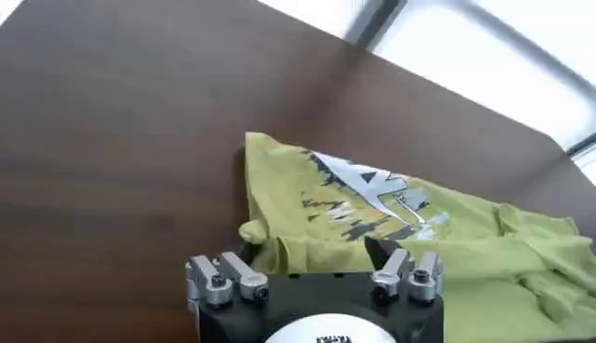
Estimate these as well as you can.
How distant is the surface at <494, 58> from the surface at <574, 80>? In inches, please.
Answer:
They're about 14 in apart.
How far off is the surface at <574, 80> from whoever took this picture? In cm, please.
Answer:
The surface at <574, 80> sits about 100 cm away.
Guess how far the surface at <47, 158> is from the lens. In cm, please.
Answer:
It's 24 cm away.
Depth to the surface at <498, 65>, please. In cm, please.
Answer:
92 cm or so.
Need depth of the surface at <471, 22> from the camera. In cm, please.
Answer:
The camera is 79 cm from the surface at <471, 22>.
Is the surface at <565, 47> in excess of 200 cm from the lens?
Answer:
No
